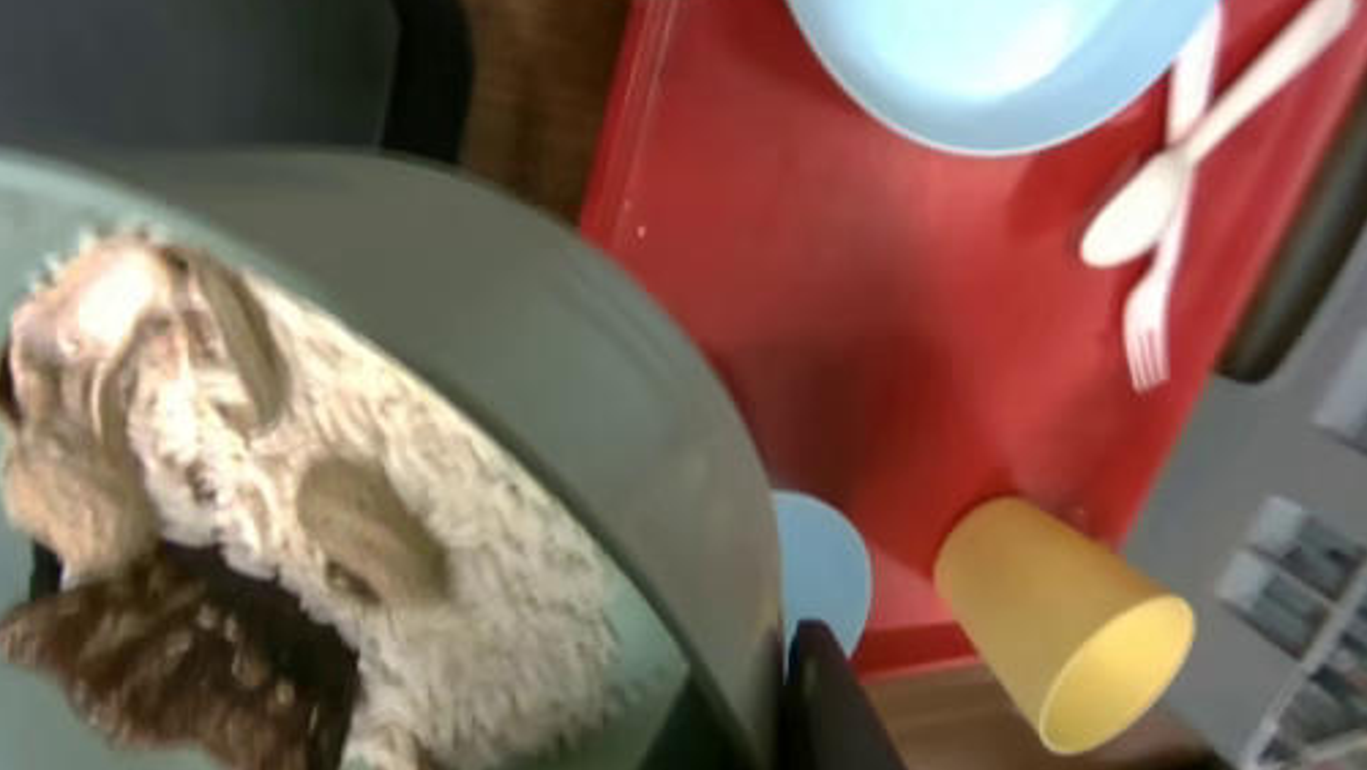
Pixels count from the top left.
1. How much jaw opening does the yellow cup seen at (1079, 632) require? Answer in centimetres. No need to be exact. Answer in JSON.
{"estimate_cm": 7}
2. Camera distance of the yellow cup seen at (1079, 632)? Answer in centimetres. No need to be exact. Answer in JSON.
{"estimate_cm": 31}
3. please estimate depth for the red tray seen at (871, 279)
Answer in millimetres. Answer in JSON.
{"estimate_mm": 299}
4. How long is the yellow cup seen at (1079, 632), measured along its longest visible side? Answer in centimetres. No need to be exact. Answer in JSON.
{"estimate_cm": 10}
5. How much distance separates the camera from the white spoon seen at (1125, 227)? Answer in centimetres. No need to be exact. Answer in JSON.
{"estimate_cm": 34}
